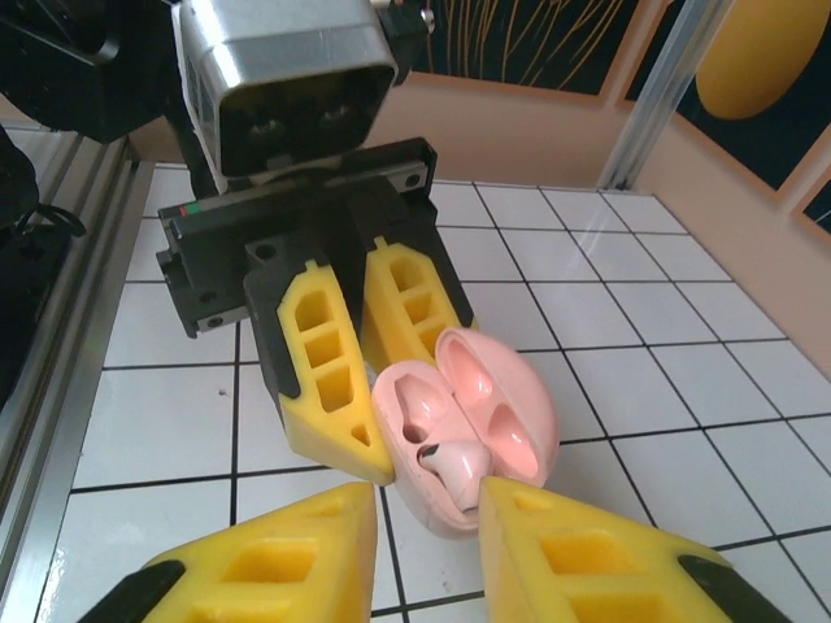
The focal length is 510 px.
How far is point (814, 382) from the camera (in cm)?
53.8
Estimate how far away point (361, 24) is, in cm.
10.9
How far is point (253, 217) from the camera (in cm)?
15.3
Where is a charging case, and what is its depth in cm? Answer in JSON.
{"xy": [483, 395], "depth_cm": 13.6}
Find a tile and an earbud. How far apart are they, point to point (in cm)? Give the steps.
Tile: at (160, 422), depth ≈ 36.7 cm
Earbud: at (460, 464), depth ≈ 12.2 cm
Gap in the image plane ≈ 19.8 cm
Depth gap = 36.7 - 12.2 = 24.5 cm
Distance = √(gap in the image plane² + depth gap²) = √(19.8² + 24.5²) = 31.5 cm
